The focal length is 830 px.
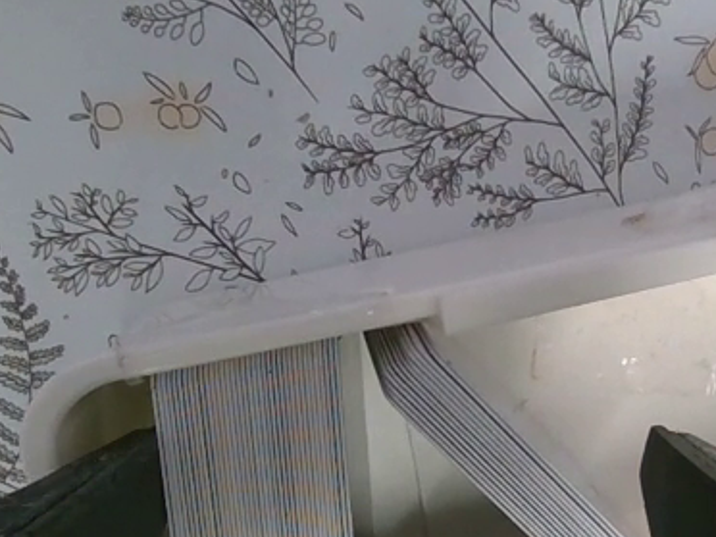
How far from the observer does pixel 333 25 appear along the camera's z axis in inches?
7.35

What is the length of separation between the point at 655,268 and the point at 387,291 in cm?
4.7

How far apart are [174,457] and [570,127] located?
0.121 metres

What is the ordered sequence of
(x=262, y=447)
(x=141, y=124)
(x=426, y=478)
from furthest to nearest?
(x=426, y=478) → (x=141, y=124) → (x=262, y=447)

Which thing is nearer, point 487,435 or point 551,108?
point 487,435

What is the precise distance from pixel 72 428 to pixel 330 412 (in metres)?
0.042

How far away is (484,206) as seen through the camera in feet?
0.655

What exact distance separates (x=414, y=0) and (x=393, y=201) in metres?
0.044

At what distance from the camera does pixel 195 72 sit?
184mm

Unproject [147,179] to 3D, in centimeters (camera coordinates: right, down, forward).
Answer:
(-4.5, -1.9, 18.6)

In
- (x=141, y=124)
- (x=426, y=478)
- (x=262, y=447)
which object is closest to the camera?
(x=262, y=447)

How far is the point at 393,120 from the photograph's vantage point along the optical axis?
0.631ft

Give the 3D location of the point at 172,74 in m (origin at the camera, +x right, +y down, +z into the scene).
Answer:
(-0.039, -0.041, 0.183)

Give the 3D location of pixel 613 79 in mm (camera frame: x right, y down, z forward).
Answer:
(62, -45, 200)

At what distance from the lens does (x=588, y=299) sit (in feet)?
0.463

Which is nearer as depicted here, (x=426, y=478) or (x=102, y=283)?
(x=102, y=283)

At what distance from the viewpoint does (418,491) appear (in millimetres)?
208

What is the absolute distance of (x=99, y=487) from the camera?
0.115 m

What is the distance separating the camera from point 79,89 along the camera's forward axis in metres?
0.181

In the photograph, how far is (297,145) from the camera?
0.623 feet

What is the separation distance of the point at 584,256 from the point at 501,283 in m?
0.016

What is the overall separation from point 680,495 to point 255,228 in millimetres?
109
